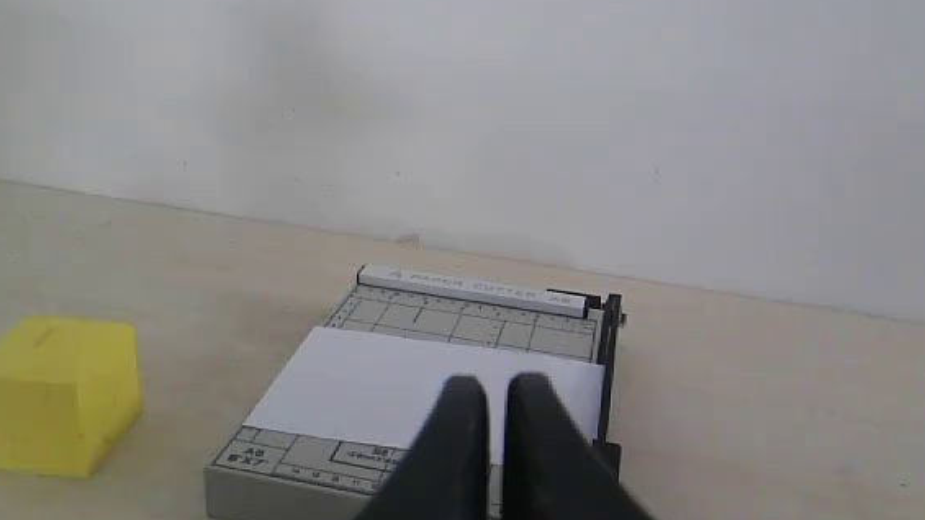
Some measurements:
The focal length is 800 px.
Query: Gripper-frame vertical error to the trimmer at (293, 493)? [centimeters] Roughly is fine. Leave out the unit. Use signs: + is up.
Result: -19
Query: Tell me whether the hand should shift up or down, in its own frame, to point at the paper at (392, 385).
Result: down
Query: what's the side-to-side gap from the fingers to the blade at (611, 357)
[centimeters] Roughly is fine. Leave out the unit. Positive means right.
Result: 7
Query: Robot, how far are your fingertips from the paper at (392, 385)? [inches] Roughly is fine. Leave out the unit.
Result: 14
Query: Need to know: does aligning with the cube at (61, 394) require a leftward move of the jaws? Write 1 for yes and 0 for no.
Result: 1
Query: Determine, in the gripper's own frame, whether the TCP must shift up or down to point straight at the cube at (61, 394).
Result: down
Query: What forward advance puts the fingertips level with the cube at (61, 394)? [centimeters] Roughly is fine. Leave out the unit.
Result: 26
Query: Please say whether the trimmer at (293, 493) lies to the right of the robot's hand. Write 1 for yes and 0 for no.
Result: 0
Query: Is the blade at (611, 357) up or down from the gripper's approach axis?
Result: down
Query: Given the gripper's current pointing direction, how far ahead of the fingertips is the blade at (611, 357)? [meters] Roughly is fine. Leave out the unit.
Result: 0.32
